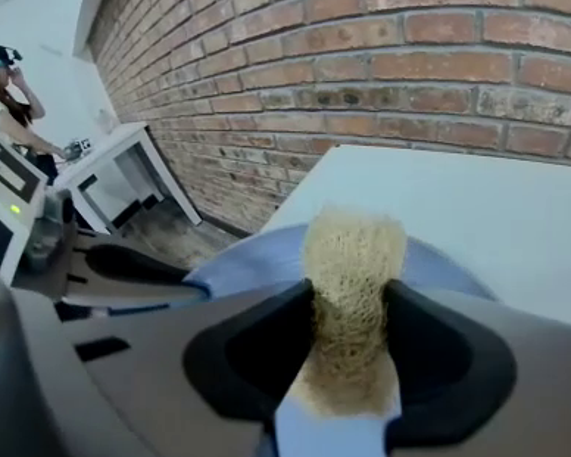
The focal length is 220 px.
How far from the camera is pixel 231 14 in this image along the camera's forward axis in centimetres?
37.9

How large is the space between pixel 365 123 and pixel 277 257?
13.59 inches

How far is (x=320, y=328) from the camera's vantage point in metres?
0.112

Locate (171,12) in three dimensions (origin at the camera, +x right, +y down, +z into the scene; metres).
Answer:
(-0.410, -0.616, 0.482)

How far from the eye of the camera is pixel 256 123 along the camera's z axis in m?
0.597

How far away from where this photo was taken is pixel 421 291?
8.7cm

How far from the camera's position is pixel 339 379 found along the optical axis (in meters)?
0.115

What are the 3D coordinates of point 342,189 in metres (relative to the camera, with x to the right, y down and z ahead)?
(0.068, -0.046, 0.262)

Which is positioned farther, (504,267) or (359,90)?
(359,90)

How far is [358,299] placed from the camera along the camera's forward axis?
102mm

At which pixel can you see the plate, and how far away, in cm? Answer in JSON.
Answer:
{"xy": [243, 252], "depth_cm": 19.9}

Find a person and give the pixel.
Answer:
(5, 98)

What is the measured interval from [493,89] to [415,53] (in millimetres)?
142

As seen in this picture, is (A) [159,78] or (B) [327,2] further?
(A) [159,78]

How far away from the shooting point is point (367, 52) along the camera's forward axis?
11.08 inches

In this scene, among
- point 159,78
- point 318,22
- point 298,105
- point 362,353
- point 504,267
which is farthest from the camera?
point 159,78

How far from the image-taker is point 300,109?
0.468 meters

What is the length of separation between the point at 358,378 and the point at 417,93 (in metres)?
0.396

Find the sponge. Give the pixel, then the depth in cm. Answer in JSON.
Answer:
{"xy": [349, 282], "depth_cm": 10.2}

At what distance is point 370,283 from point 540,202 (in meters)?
0.237
